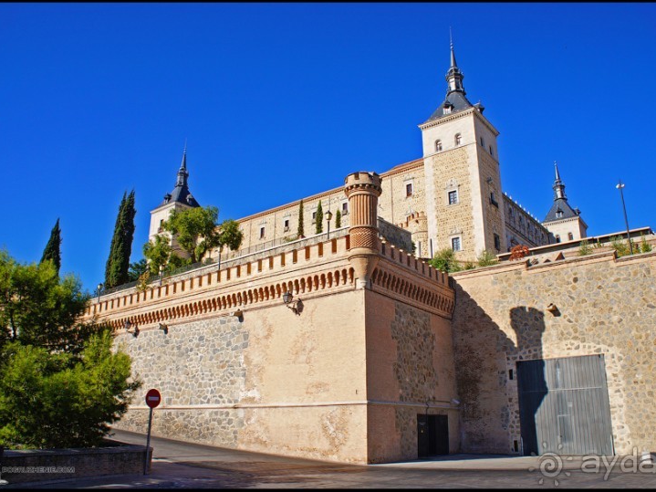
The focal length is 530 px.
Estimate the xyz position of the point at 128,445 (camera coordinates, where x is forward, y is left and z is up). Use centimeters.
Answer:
(1418, 530, -530)

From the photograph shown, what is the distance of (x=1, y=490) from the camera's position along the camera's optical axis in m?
10.4

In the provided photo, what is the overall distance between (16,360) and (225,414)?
25.1 feet

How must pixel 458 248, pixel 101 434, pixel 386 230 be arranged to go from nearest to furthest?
pixel 101 434 < pixel 386 230 < pixel 458 248

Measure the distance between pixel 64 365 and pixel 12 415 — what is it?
76.8 inches

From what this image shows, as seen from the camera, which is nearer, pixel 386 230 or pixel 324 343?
pixel 324 343

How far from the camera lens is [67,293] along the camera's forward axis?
17.0 m

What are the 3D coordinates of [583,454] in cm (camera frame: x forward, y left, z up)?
(1832, -888, -723)

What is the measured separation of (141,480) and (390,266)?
1012cm

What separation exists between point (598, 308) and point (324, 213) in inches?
1399

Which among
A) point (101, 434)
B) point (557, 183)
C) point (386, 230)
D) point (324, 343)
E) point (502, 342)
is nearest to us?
point (101, 434)

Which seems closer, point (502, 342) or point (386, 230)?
point (502, 342)

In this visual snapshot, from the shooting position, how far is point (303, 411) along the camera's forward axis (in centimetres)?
1733

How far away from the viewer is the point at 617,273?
19.0m

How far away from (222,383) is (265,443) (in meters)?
3.14

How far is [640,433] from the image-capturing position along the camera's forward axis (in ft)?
57.1

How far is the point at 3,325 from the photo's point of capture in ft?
52.5

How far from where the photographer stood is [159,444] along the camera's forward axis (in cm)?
1883

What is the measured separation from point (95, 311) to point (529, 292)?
65.4ft

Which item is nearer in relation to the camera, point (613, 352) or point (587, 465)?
point (587, 465)

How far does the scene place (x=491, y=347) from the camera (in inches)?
831

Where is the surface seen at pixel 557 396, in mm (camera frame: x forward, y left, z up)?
(19294, -8376, -5505)

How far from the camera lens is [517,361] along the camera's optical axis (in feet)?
66.8
